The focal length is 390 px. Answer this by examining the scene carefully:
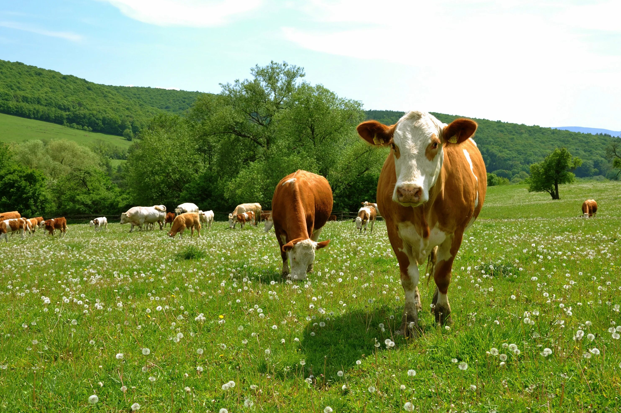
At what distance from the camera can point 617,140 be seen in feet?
226

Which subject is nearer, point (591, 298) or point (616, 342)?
point (616, 342)

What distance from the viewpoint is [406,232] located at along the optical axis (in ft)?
17.8

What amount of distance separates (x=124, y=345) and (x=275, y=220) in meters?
5.68

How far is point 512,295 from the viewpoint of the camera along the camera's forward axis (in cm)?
614

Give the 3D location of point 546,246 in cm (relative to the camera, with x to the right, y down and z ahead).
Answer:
(694, 118, 1132)

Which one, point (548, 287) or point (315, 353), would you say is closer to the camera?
point (315, 353)

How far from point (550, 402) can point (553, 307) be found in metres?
2.72

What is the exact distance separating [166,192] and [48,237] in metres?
33.8

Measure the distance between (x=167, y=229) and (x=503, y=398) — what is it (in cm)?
3318

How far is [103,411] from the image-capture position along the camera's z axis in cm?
363

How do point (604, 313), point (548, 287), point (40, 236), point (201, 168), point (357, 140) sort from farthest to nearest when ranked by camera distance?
point (201, 168) > point (357, 140) > point (40, 236) > point (548, 287) > point (604, 313)

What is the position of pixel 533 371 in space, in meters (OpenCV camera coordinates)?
(2.14, 1.58, 3.71)

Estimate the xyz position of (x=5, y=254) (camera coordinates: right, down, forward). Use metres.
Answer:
(-12.67, 1.98, 16.03)

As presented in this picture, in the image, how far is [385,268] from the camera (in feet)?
31.7

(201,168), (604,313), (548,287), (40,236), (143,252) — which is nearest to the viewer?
(604,313)

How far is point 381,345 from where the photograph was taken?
5020 millimetres

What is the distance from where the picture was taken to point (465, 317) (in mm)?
5464

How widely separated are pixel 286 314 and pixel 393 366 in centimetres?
237

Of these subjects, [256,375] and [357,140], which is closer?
[256,375]

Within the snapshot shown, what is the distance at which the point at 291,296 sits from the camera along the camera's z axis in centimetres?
718

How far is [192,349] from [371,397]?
94.5 inches

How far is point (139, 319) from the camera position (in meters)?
6.07
